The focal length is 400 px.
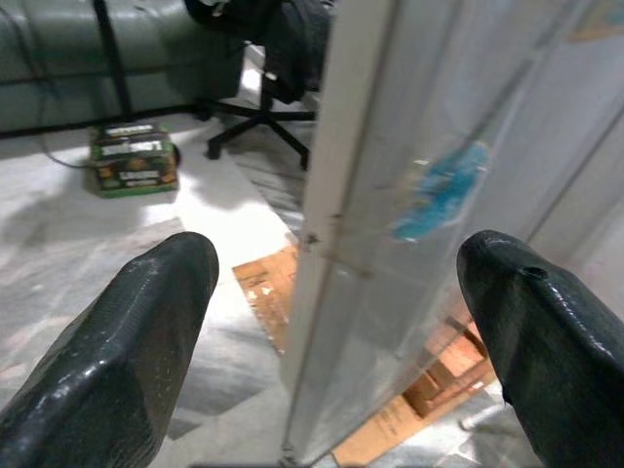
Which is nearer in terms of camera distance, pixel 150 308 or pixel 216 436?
pixel 150 308

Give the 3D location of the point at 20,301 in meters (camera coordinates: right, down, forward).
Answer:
(-0.709, 0.164, 0.935)

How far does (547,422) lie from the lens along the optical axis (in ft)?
0.220

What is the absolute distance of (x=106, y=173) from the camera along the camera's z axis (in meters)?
1.162

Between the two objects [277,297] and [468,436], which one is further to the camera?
[277,297]

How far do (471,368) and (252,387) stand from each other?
1.519 ft

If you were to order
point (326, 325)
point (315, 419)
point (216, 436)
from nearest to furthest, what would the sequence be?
point (326, 325) → point (315, 419) → point (216, 436)

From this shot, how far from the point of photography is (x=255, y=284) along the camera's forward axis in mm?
1060

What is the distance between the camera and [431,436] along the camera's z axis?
32.90 inches

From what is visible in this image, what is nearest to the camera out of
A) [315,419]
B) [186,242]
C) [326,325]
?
[186,242]

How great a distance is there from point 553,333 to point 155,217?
4.085ft

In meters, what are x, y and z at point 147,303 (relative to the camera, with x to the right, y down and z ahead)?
(-0.028, 0.012, 0.065)

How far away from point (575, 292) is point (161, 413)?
0.250 ft

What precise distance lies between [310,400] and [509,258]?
38.6 cm

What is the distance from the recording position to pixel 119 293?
0.066 metres

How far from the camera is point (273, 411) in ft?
2.738

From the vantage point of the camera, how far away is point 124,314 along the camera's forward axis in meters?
0.062

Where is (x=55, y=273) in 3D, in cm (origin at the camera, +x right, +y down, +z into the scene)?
(-67.1, 10.3, 100.1)

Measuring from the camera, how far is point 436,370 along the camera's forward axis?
77.9 cm

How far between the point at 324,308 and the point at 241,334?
687 millimetres

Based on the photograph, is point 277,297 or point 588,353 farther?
point 277,297

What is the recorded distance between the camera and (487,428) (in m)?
0.862
